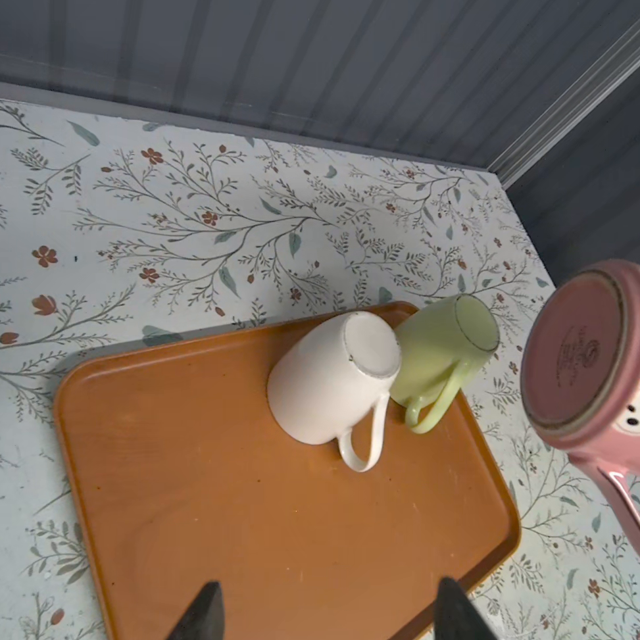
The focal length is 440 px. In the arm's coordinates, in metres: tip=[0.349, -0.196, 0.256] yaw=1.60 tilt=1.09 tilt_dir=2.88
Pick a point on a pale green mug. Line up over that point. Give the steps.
Pale green mug: at (444, 347)
Spot straight below the gripper: (143, 627)
Offset right in the image ≈ 0.197 m
Offset up in the image ≈ 0.197 m
Image right, in the arm's axes = (cos(yaw), sin(yaw)) = (cos(1.60), sin(1.60)) = (-0.029, 1.000)
Image up, in the arm's axes = (-sin(yaw), cos(yaw)) = (-1.000, -0.029)
Move = offset right × image right + offset up × image up = 0.197 × (-0.029, 1.000) + 0.197 × (-1.000, -0.029) = (-0.203, 0.191) m
New position = tip + move = (0.349, -0.196) + (-0.203, 0.191) = (0.146, -0.005) m
Length of the move = √((-0.203)² + 0.191²) = 0.279 m
Lined up before moving (within 0.02 m)? 0.279 ≥ 0.02, so no
